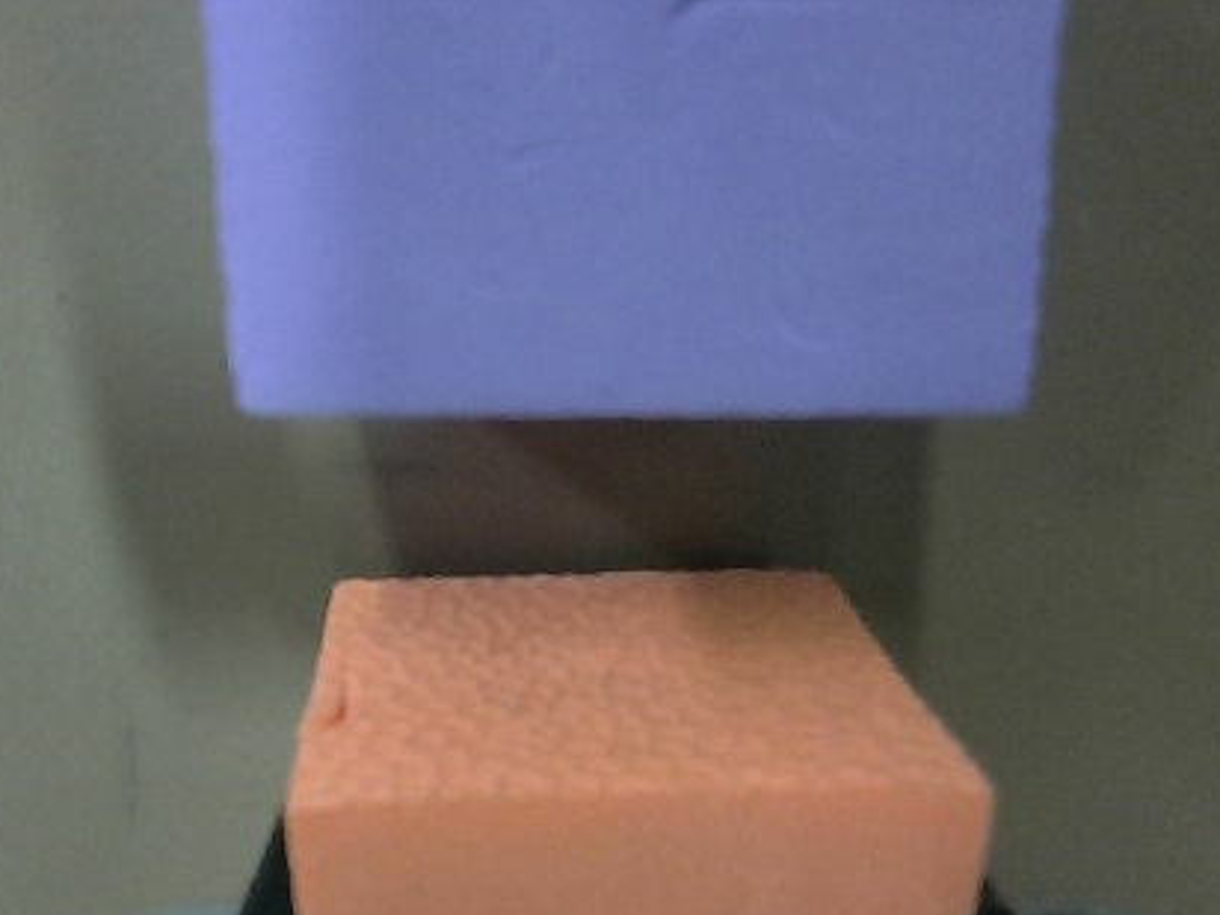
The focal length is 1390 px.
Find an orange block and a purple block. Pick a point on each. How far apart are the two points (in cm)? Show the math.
Orange block: pixel (638, 836), depth ≈ 11.4 cm
Purple block: pixel (638, 96), depth ≈ 10.1 cm
Offset in the image plane ≈ 5.7 cm
Depth offset = 11.4 - 10.1 = 1.3 cm
Total distance = sqrt(offset in the image plane^2 + depth offset^2) = sqrt(5.7^2 + 1.3^2) = 5.8 cm
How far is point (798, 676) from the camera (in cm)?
13.6
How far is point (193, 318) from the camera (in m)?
0.166
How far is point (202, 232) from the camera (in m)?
0.163
